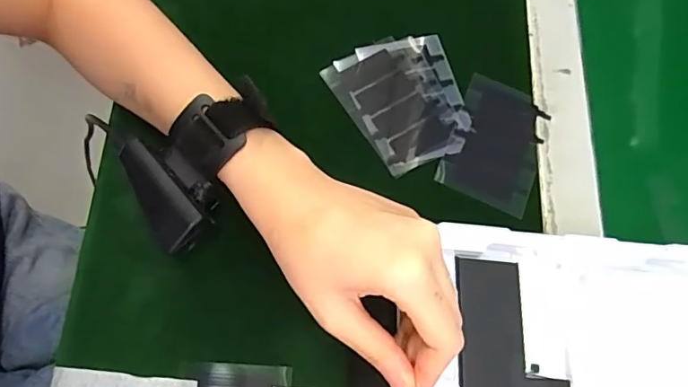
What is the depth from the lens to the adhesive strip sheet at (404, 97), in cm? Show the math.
Edges: (367, 45), (416, 168)
True span parallel to the image plane ≈ 9.4 cm
Apparent span = √((416 - 367)² + (168 - 45)²) = 132 px
Focal length ≈ 500 px
Distance = focal length · true span / apparent span = 500 · 9.4 / 132 = 35.6 cm
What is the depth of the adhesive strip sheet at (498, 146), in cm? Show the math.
Edges: (519, 90), (477, 200)
True span parallel to the image plane ≈ 8.3 cm
Apparent span = √((519 - 477)² + (200 - 90)²) = 118 px
Distance = focal length · true span / apparent span = 500 · 8.3 / 118 = 35.2 cm
